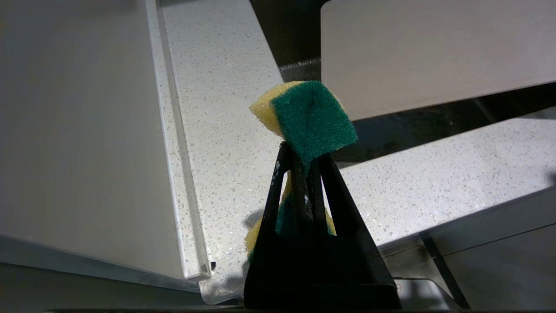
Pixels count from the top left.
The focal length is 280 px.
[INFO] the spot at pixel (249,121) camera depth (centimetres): 37.1
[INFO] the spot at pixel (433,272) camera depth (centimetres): 107.0
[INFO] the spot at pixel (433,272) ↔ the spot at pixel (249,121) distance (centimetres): 105.7
